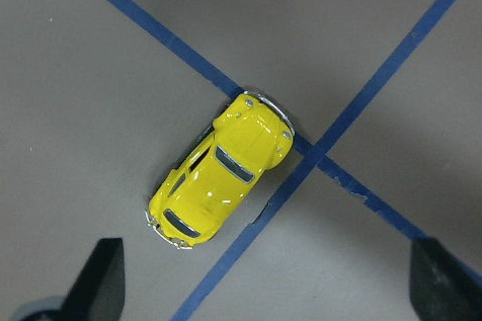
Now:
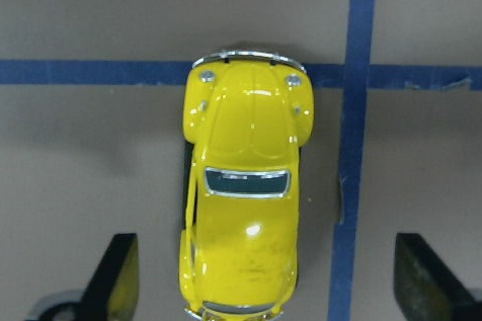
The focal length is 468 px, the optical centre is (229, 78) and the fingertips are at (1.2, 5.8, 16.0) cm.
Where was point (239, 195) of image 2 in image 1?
[227, 168]
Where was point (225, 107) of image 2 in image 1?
[246, 124]
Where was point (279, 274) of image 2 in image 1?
[216, 220]
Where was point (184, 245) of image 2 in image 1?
[173, 177]
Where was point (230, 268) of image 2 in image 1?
[197, 200]
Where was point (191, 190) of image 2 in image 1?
[199, 150]
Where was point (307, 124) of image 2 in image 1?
[276, 161]
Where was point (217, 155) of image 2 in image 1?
[227, 143]
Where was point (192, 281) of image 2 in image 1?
[166, 197]
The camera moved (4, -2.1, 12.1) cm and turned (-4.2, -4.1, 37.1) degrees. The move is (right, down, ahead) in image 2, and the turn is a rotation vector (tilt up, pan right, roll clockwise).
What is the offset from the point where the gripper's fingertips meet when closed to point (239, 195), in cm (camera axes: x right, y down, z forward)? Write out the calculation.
Match in image 1: (227, 168)
Lens distortion: small
Corrected for the turn = (227, 168) rotated by (4.2, 4.1, -37.1) degrees = (302, 108)
Disparity in y = 108 - 195 = -87 px
Pixels from centre = 108 - 78 = 30 px
Depth = (focal length * move down - pixels from centre * move ahead) / disparity = (468 * (-2.1) - 30 * 12.1) / (-87) = (-982.8 - 363) / (-87) = -1345.8 / (-87) = 15.5 cm
Right of the camera = (x - centre x) * depth / focal length = (239 - 229) * 15.5 / 468 = 0.3 cm
Down from the camera = (y - centre y) * depth / focal length = (195 - 78) * 15.5 / 468 = 3.9 cm
Offset = (right, down, depth) - fingertips = (0.3, 3.9, 15.5) - (1.2, 5.8, 16.0) = (-0.9, -1.9, -0.5) cm
If I closed now, would that point be between the fingertips? no
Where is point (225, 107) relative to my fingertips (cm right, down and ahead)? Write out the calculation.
Match in image 1: (246, 124)
Lens distortion: small
Corrected for the turn = (246, 124) rotated by (4.2, 4.1, -37.1) degrees = (291, 62)
Disparity in x = 291 - 225 = 66 px
Pixels from centre = 291 - 229 = 62 px
Depth = (focal length * move right - pixels from centre * move ahead) / disparity = (468 * 4 - 62 * 12.1) / 66 = (1872 - 750.2) / 66 = 1121.8 / 66 = 17.0 cm
Right of the camera = (x - centre x) * depth / focal length = (225 - 229) * 17.0 / 468 = -0.1 cm
Down from the camera = (y - centre y) * depth / focal length = (107 - 78) * 17.0 / 468 = 1.1 cm
Offset = (right, down, depth) - fingertips = (-0.1, 1.1, 17.0) - (1.2, 5.8, 16.0) = (-1.3, -4.7, 1.0) cm
If I closed now, would that point be between the fingertips? no
